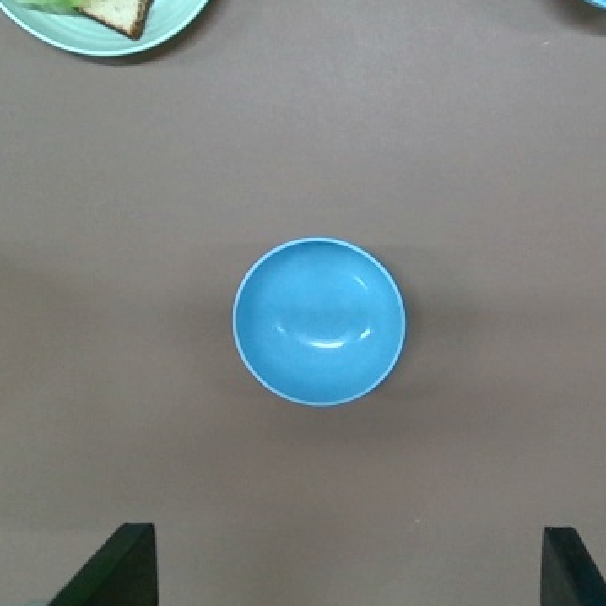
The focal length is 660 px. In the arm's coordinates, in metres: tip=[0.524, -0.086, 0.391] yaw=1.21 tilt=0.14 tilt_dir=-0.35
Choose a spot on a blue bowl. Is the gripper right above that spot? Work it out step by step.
Blue bowl: at (318, 308)
Spot straight below the gripper: (379, 270)
Offset right in the picture ≈ -0.052 m
Offset up in the picture ≈ -0.037 m
Picture right, in the arm's axes = (cos(yaw), sin(yaw)) = (cos(1.21), sin(1.21)) = (0.353, 0.936)
Picture up, in the arm's axes = (-sin(yaw), cos(yaw)) = (-0.936, 0.353)
Move = offset right * picture right + offset up * picture up = -0.052 * (0.353, 0.936) + (-0.037) * (-0.936, 0.353) = (0.016, -0.062) m
Goal = tip + move = (0.524, -0.086) + (0.016, -0.062) = (0.540, -0.148) m
Distance to move = sqrt(0.016^2 + (-0.062)^2) = 0.064 m
Lined up (within 0.02 m)? 0.064 >= 0.02, so no
